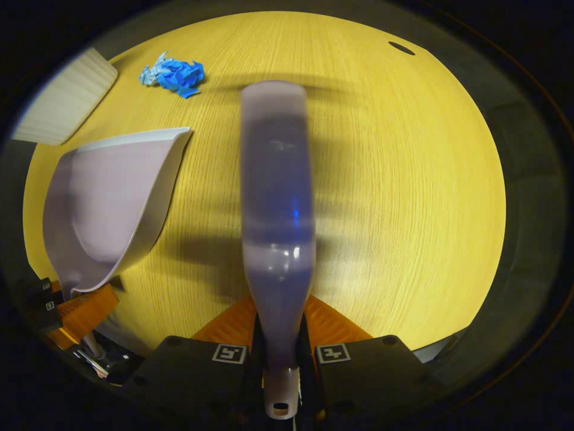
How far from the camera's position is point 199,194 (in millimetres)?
129

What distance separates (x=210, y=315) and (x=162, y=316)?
56 mm

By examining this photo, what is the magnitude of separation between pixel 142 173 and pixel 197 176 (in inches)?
2.20

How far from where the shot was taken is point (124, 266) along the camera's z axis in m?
0.100

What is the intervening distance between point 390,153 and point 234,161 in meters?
0.122

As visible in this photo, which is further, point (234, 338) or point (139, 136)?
point (139, 136)

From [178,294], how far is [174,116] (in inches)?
6.90

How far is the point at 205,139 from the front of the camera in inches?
4.99

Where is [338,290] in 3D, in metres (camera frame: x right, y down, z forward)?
(0.040, 0.064, 0.131)

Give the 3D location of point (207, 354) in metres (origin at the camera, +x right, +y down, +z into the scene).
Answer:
(-0.032, 0.064, 0.053)

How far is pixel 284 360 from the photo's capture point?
3.11 inches

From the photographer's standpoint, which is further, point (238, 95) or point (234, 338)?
point (238, 95)

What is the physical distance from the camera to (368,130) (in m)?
0.130

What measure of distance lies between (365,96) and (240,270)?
0.197 meters

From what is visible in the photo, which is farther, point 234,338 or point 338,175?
point 338,175

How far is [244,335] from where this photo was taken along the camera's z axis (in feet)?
0.254

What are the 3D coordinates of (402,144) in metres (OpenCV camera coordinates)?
(0.099, -0.068, 0.131)

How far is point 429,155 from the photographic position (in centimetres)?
13.2

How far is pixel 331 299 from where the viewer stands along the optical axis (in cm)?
13.2

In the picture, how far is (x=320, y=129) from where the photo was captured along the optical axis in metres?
0.129

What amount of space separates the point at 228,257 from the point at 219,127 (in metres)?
0.112
